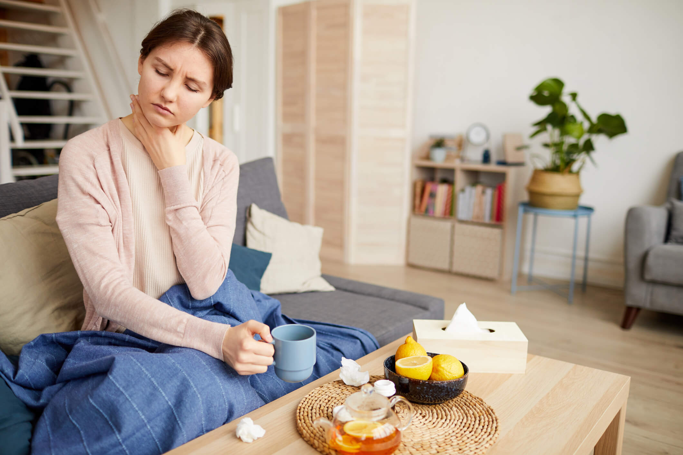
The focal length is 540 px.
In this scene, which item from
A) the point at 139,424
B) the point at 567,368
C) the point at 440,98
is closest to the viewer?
the point at 139,424

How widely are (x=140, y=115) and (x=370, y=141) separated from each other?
303cm

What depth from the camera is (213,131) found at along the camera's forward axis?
21.7 feet

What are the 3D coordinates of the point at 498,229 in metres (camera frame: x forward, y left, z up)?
(3.81, -1.12, -0.02)

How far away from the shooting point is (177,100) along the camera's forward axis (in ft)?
3.80

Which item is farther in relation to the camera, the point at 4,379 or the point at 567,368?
the point at 567,368

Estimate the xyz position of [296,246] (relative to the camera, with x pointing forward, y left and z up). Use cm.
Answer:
(214, 18, -7)

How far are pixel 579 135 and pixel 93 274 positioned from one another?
9.37 feet

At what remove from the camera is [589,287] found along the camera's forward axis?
3.78 m

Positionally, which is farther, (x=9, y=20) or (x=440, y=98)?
(x=9, y=20)

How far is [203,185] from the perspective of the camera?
4.28 feet

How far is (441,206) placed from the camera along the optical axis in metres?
4.14

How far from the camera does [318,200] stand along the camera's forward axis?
4.41 metres

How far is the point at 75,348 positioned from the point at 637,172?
11.8ft

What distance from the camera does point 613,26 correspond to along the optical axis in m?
3.57

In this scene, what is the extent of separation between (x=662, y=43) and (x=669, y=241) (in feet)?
4.52

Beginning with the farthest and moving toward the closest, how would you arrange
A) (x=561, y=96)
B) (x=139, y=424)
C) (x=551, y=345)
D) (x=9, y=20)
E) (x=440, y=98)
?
(x=9, y=20) > (x=440, y=98) > (x=561, y=96) > (x=551, y=345) > (x=139, y=424)

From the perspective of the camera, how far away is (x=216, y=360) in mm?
1135

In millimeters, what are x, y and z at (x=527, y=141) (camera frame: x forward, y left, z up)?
(3953, -1374, 637)

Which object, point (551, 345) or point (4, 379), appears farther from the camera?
point (551, 345)

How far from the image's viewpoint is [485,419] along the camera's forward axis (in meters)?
1.06

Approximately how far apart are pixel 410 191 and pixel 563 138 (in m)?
1.25

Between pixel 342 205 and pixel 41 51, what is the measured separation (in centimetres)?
313
